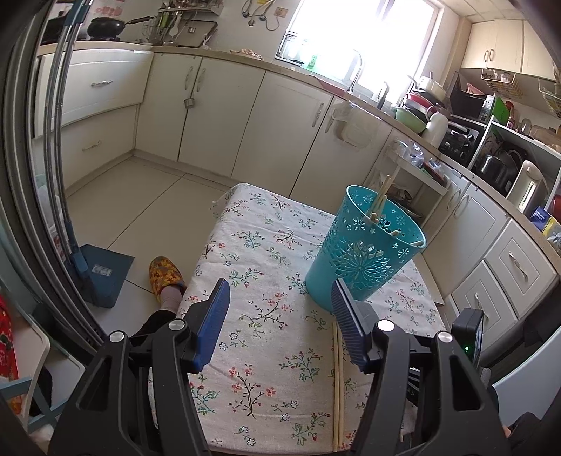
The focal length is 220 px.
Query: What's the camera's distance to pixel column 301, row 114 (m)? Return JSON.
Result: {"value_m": 1.008}
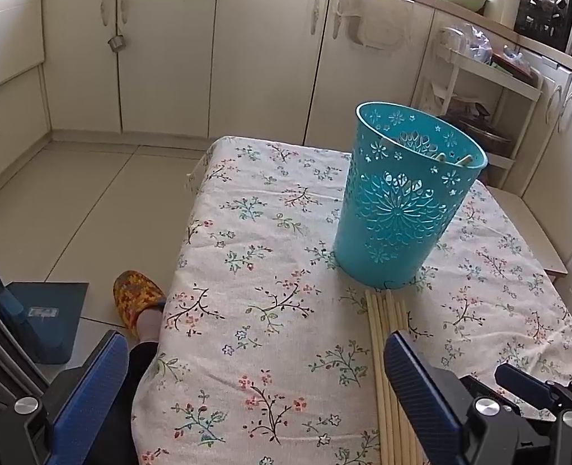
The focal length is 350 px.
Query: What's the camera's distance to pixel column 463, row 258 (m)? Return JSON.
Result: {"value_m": 0.413}
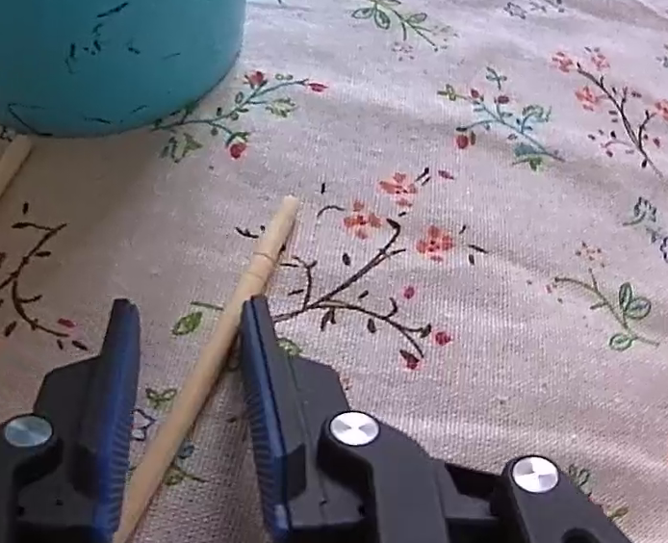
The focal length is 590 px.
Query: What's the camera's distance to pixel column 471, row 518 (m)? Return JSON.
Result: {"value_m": 0.079}
